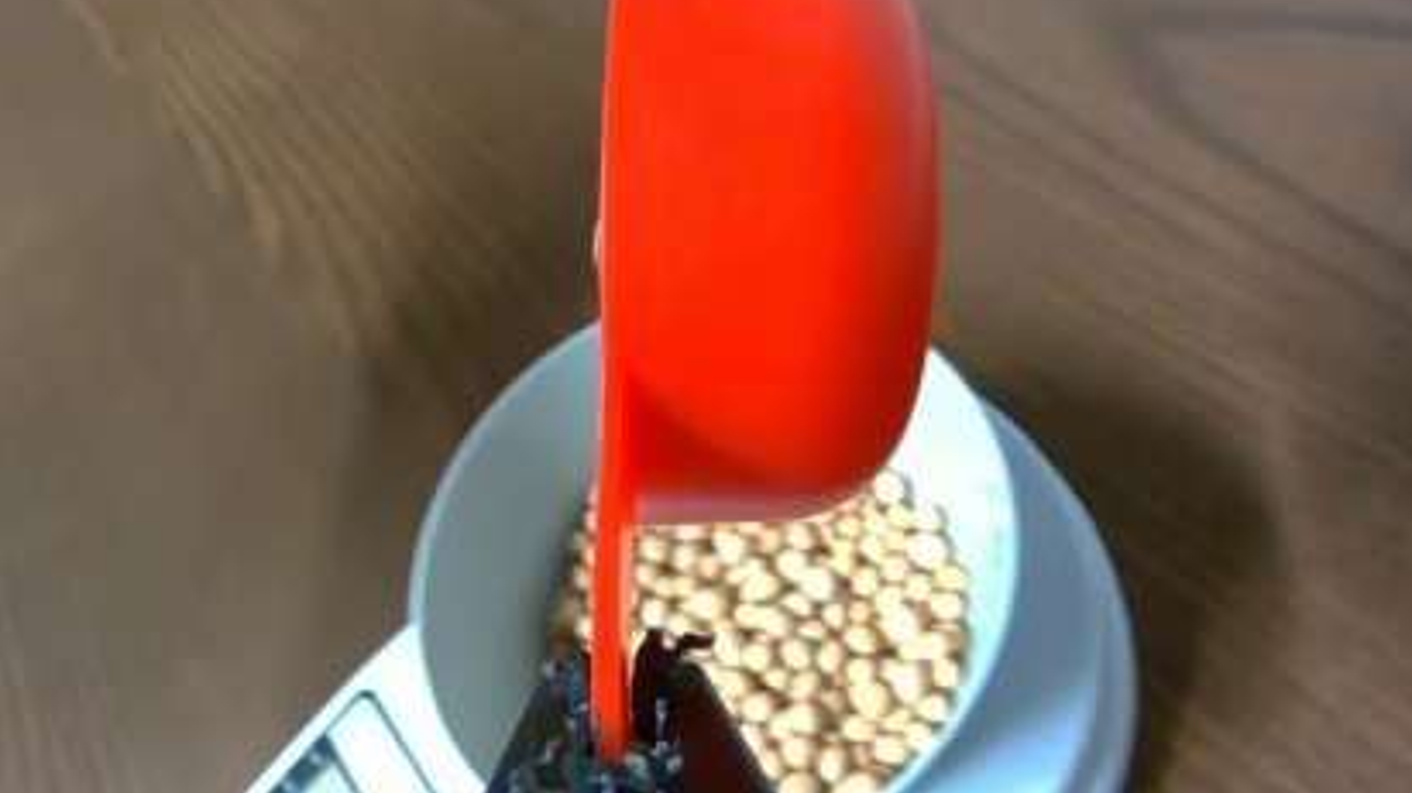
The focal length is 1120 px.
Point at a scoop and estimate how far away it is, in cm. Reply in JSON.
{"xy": [764, 97], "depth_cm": 8.9}
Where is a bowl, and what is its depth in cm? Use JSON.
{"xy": [506, 509], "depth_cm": 25.3}
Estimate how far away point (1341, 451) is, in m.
0.256
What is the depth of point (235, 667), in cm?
35.1
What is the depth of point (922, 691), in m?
0.217
